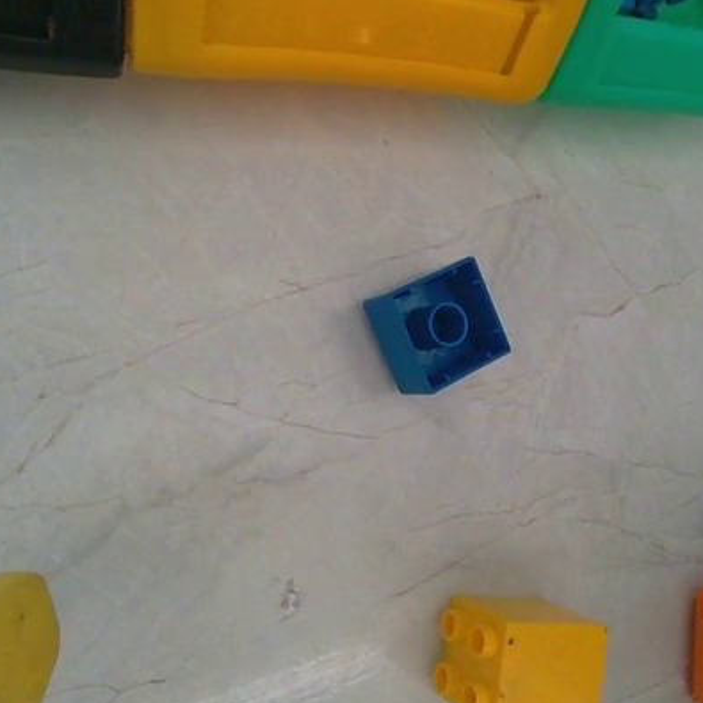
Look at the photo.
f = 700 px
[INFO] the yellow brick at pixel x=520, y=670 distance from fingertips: 0.125 m
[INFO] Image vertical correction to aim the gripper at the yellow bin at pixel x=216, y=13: Up
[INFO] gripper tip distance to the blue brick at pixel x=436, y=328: 0.128 m
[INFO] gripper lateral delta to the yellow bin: Left 0.042 m
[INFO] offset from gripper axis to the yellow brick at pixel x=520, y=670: Right 0.035 m, then down 0.098 m
